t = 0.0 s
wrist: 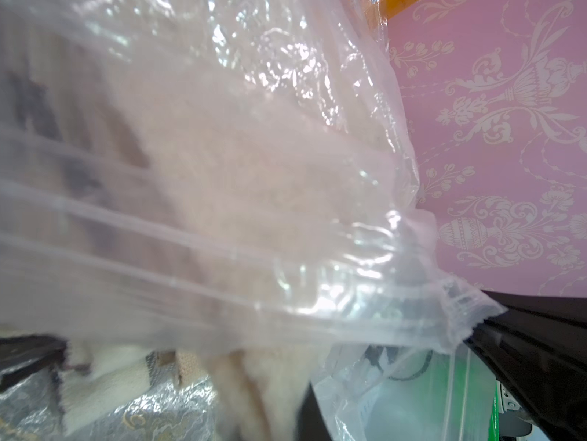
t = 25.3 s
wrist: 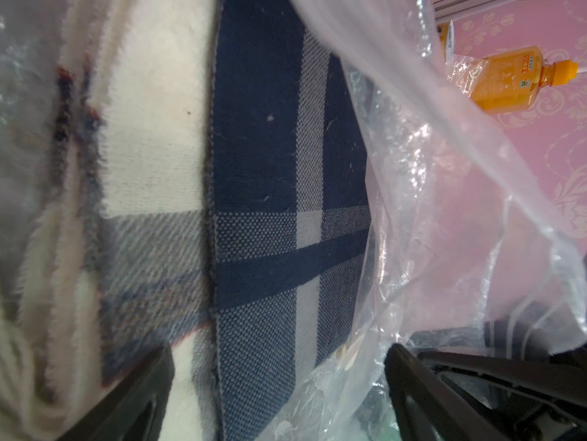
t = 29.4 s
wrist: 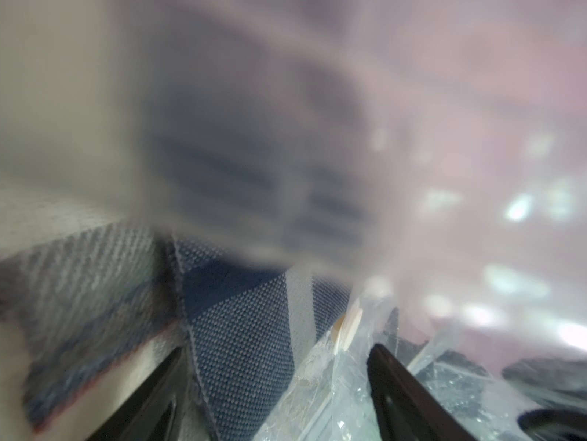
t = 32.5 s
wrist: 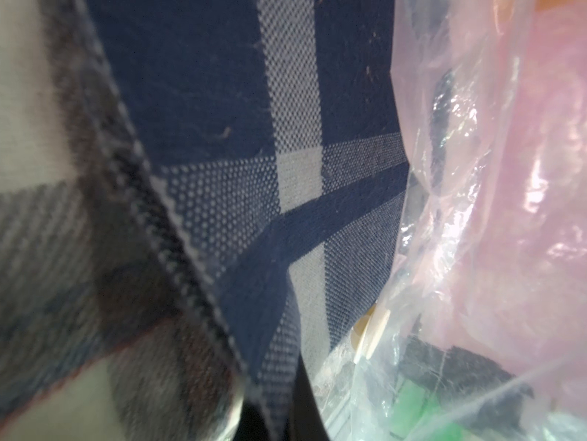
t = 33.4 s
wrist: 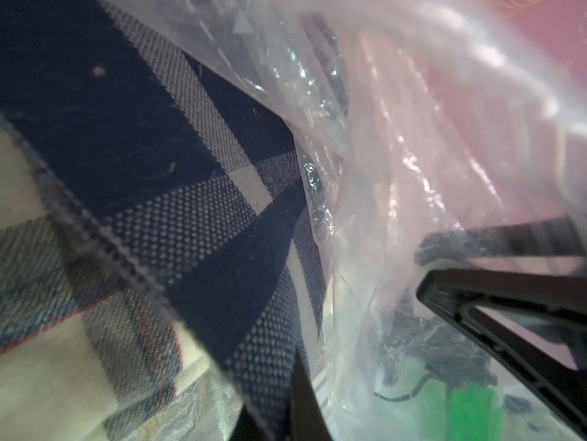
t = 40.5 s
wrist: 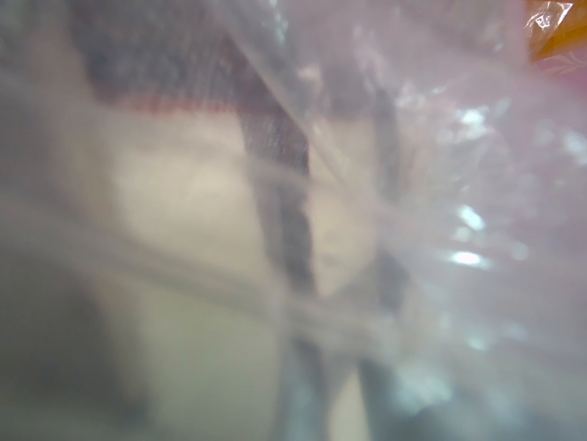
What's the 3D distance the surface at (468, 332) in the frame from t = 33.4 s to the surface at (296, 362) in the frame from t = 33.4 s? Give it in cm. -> It's about 7.7 centimetres.
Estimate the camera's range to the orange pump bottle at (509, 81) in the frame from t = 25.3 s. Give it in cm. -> Looks like 45.6 centimetres.
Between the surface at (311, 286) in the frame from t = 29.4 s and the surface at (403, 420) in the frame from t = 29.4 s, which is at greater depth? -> The surface at (311, 286) in the frame from t = 29.4 s is further.
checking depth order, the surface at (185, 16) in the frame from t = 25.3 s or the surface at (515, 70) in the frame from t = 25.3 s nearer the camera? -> It's the surface at (185, 16) in the frame from t = 25.3 s.
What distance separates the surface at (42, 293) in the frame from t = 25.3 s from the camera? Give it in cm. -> I'd estimate 8.8 centimetres.
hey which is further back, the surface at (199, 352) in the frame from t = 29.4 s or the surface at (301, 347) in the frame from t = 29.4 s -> The surface at (301, 347) in the frame from t = 29.4 s lies farther out.
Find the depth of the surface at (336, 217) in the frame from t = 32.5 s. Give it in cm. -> 12.5 centimetres.
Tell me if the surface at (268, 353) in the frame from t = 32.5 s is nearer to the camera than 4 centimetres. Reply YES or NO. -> NO
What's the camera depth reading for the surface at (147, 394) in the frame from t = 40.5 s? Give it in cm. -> 6.0 centimetres, roughly.
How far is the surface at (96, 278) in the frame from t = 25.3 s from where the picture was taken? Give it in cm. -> It's roughly 8.0 centimetres from the lens.
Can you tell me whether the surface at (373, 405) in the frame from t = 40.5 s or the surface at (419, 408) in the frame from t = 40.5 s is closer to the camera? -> The surface at (373, 405) in the frame from t = 40.5 s is closest.
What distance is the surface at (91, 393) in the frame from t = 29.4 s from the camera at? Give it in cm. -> The surface at (91, 393) in the frame from t = 29.4 s sits about 8.2 centimetres away.
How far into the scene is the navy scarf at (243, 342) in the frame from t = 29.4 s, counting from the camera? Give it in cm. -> Maybe 11.8 centimetres.
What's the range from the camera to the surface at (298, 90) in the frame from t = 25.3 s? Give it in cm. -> 14.0 centimetres.
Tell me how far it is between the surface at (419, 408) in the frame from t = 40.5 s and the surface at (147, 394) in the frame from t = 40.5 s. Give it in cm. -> Somewhere around 17.6 centimetres.
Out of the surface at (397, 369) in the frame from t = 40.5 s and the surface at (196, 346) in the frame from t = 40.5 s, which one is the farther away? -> I think the surface at (397, 369) in the frame from t = 40.5 s.
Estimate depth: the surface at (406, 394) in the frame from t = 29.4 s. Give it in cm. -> That's 7.1 centimetres.
